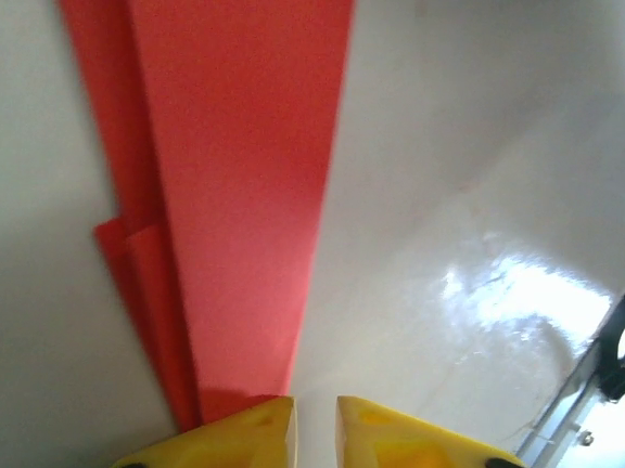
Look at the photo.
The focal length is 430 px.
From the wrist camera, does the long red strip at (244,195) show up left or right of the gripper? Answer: Left.
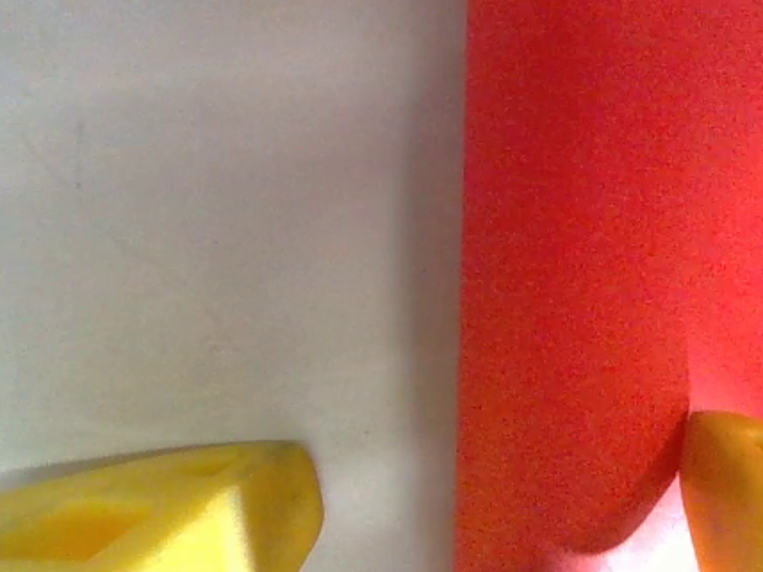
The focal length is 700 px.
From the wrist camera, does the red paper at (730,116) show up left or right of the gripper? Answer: Right.
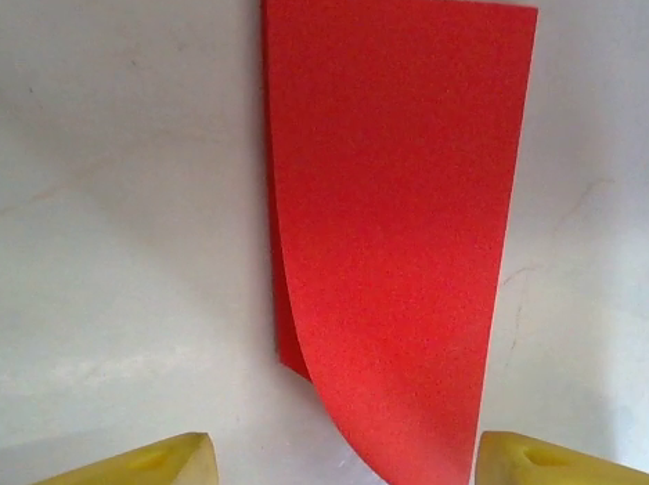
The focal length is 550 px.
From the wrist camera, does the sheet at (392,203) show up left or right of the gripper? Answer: Right.
